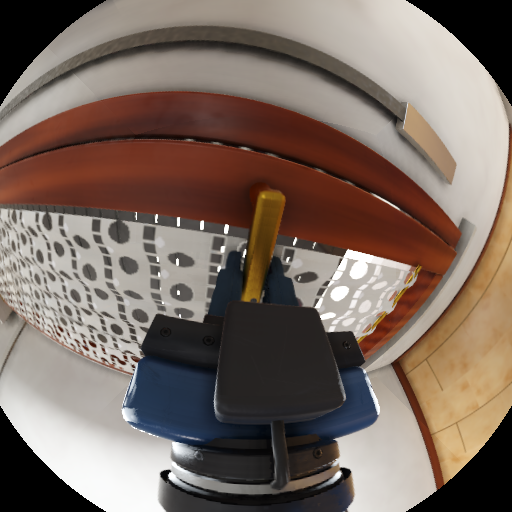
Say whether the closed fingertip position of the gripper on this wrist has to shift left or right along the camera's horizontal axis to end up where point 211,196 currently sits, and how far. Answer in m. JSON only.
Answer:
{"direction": "left", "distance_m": 0.034}

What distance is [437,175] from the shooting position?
0.581ft

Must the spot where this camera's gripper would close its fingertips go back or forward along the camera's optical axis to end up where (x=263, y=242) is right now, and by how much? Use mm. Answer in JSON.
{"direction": "back", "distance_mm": 49}

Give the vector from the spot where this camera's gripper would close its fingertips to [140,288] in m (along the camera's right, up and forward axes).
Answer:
(-0.126, -0.026, 0.010)

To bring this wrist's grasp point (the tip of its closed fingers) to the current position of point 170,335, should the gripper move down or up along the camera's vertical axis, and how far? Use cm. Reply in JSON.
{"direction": "down", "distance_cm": 2.1}

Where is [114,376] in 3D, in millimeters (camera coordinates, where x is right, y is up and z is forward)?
(-564, -480, 435)

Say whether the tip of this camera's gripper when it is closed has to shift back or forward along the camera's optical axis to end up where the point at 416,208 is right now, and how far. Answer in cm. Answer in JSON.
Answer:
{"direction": "forward", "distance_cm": 3.1}

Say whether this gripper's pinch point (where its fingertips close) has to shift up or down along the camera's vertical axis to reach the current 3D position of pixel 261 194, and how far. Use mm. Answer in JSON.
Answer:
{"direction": "up", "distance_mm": 43}

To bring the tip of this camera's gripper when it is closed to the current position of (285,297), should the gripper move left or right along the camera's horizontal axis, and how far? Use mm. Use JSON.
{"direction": "right", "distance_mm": 21}

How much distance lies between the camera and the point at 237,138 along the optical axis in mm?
137

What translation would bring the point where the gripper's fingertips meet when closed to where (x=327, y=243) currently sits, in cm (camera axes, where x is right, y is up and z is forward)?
(7.7, 2.3, 1.6)

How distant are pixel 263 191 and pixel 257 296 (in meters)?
0.078

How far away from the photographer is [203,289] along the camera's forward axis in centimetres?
18.1

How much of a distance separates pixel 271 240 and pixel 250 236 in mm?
13

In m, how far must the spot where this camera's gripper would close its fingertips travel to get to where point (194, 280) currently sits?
0.066

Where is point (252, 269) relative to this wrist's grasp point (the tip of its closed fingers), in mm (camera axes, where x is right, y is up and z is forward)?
(0, 1, -38)

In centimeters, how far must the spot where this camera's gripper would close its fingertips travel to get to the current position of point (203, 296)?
6.8

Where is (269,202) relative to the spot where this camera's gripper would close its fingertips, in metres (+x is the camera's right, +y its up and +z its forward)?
(0.010, 0.039, -0.063)

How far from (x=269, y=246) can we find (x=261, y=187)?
0.042 meters

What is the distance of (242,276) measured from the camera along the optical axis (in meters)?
0.123
